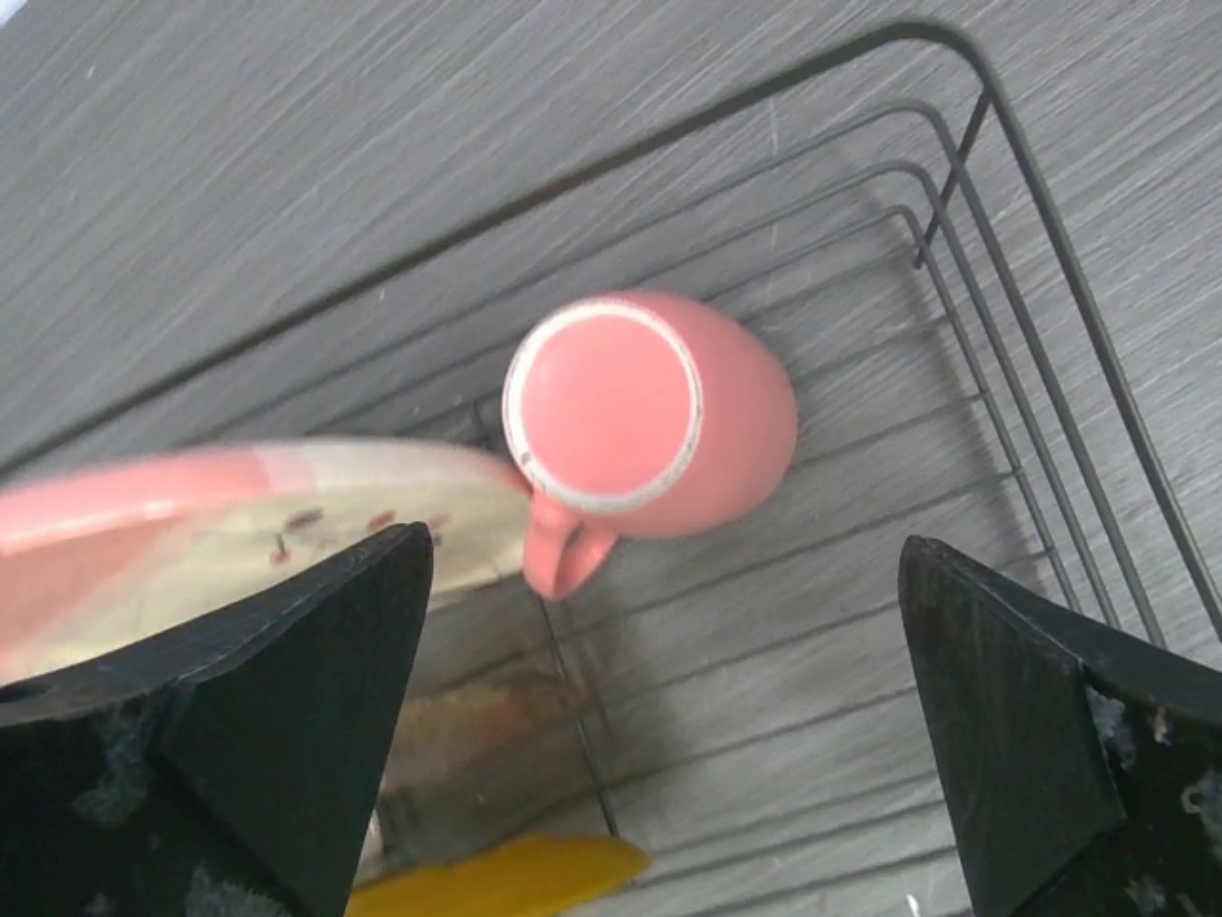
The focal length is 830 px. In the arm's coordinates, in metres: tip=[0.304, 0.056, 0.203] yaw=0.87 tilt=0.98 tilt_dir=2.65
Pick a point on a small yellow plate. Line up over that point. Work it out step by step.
Small yellow plate: at (543, 874)
Where the gripper would land: (804, 535)
Error right in the picture: about -0.062 m
Error up in the picture: about -0.100 m
Picture right, in the arm's axes = (cos(yaw), sin(yaw)) = (cos(0.87), sin(0.87)) = (0.645, 0.764)
Picture up, in the arm's axes = (-sin(yaw), cos(yaw)) = (-0.764, 0.645)
Move = error right * picture right + error up * picture up = -0.062 * (0.645, 0.764) + (-0.100) * (-0.764, 0.645) = (0.036, -0.112) m
New position = tip + move = (0.304, 0.056) + (0.036, -0.112) = (0.340, -0.056) m
Distance to move = sqrt(0.036^2 + (-0.112)^2) = 0.118 m
Lined up before moving (within 0.02 m)? 0.118 >= 0.02, so no
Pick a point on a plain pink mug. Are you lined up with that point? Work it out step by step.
Plain pink mug: at (650, 411)
Where the gripper would land: (804, 535)
Error right in the picture: about -0.022 m
Error up in the picture: about 0.034 m
Picture right, in the arm's axes = (cos(yaw), sin(yaw)) = (cos(0.87), sin(0.87)) = (0.645, 0.764)
Picture up, in the arm's axes = (-sin(yaw), cos(yaw)) = (-0.764, 0.645)
Move = error right * picture right + error up * picture up = -0.022 * (0.645, 0.764) + 0.034 * (-0.764, 0.645) = (-0.040, 0.005) m
New position = tip + move = (0.304, 0.056) + (-0.040, 0.005) = (0.264, 0.061) m
Distance to move = sqrt((-0.040)^2 + 0.005^2) = 0.040 m
Lined up (within 0.02 m)? 0.040 >= 0.02, so no
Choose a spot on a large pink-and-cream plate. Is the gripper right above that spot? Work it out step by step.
Large pink-and-cream plate: at (14, 583)
Where the gripper would land: (804, 535)
Error right in the picture: about -0.179 m
Error up in the picture: about -0.012 m
Picture right, in the arm's axes = (cos(yaw), sin(yaw)) = (cos(0.87), sin(0.87)) = (0.645, 0.764)
Picture up, in the arm's axes = (-sin(yaw), cos(yaw)) = (-0.764, 0.645)
Move = error right * picture right + error up * picture up = -0.179 * (0.645, 0.764) + (-0.012) * (-0.764, 0.645) = (-0.106, -0.144) m
New position = tip + move = (0.304, 0.056) + (-0.106, -0.144) = (0.198, -0.088) m
Distance to move = sqrt((-0.106)^2 + (-0.144)^2) = 0.179 m
Lined up (within 0.02 m)? 0.179 >= 0.02, so no
